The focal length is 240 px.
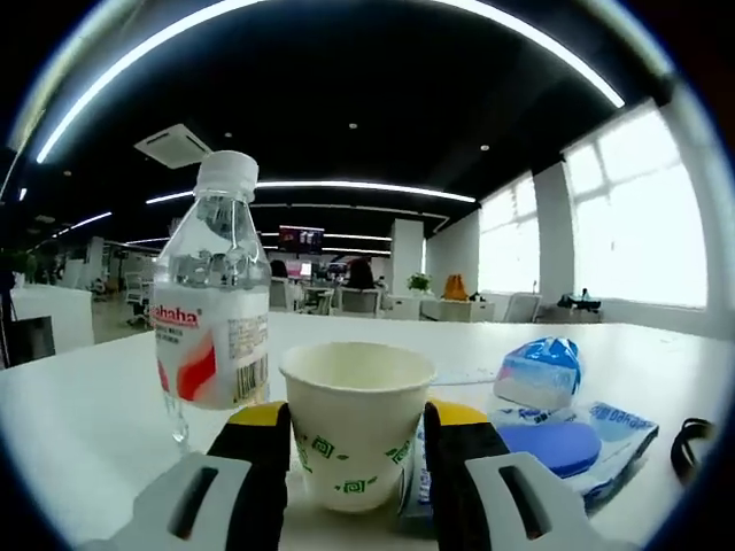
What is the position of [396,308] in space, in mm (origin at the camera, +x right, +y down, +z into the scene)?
(439, 207, 3129)

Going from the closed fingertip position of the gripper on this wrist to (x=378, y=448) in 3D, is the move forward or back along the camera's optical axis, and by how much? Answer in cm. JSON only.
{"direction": "back", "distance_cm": 4.3}

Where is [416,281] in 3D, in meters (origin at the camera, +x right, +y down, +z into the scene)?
(0.824, -0.159, 3.699)

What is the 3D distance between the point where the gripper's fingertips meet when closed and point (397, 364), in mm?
25

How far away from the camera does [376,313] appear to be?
2634mm

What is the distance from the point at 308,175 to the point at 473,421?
4.40 meters

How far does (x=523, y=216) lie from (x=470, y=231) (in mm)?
1867

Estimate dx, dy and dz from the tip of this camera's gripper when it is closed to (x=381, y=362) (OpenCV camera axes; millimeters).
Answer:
(14, -10, 12)

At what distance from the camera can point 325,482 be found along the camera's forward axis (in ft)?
0.27

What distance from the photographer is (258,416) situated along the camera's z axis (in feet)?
0.28

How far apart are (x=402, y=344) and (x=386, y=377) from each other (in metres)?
0.38

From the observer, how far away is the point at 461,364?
363 millimetres

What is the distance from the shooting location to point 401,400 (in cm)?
8.1

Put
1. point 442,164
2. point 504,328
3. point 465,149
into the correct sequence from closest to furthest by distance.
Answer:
point 504,328, point 465,149, point 442,164

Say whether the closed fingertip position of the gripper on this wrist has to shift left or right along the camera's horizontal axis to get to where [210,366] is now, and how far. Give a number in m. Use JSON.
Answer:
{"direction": "left", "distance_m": 0.058}

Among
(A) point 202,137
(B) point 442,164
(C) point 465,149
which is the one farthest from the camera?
(B) point 442,164

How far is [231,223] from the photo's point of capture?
96mm

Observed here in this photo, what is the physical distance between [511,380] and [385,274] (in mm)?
5627

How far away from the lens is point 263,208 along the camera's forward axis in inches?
201.36

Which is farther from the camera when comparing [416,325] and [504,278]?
[504,278]

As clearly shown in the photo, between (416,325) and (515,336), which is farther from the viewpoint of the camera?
(416,325)

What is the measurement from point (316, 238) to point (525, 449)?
3.37 metres

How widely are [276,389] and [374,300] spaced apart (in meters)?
2.37

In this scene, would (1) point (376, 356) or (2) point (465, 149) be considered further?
(2) point (465, 149)

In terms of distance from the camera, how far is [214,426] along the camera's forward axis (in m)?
0.08

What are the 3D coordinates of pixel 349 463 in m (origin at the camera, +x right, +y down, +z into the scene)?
(-0.005, 0.067, 0.079)

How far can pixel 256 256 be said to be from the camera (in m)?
0.10
